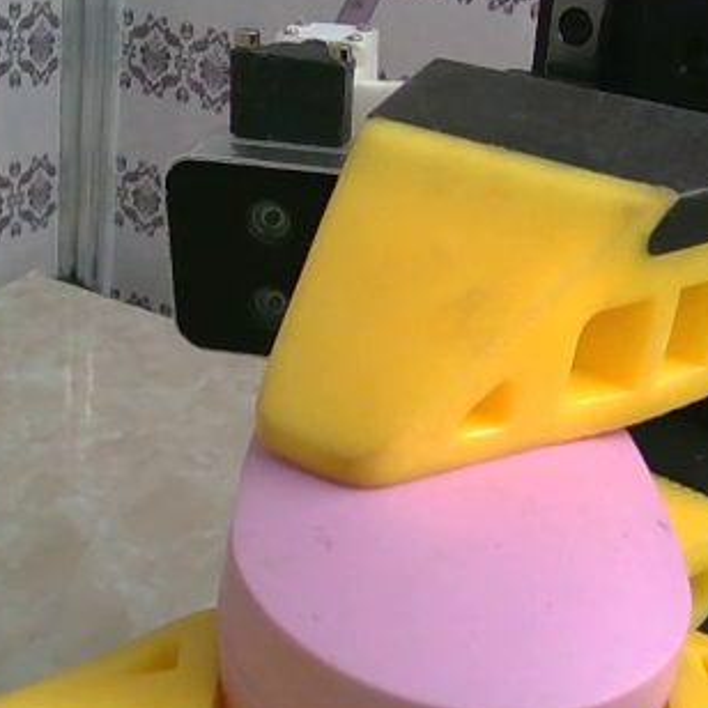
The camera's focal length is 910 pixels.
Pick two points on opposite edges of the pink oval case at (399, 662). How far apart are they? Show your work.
Physical size ≈ 3.5 cm
Opposite edges: (221, 662), (674, 662)
Size in the image = 674 - 221 = 453 px
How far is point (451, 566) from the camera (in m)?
0.071
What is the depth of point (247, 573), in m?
0.069
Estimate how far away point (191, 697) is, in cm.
7.3
